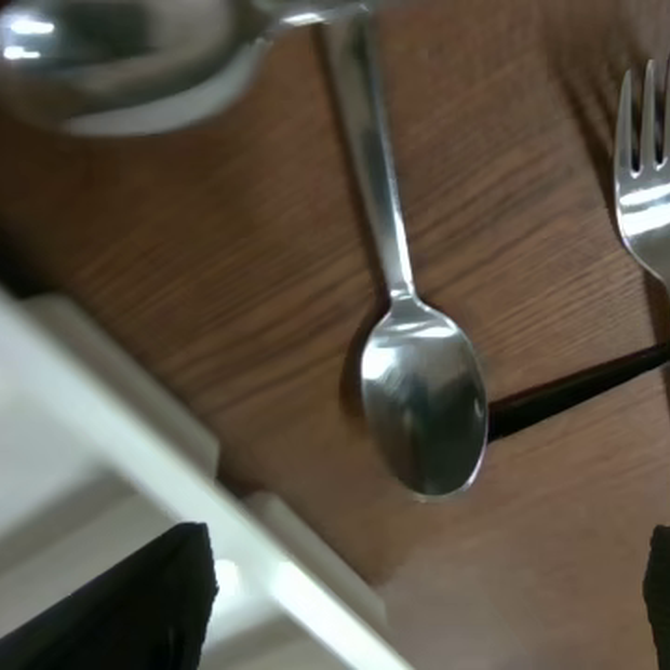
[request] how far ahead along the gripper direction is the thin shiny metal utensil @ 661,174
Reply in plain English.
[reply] 0.104 m or so.
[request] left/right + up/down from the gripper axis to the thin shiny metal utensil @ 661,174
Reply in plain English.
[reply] It's 0.068 m right and 0.041 m up in the gripper's frame.
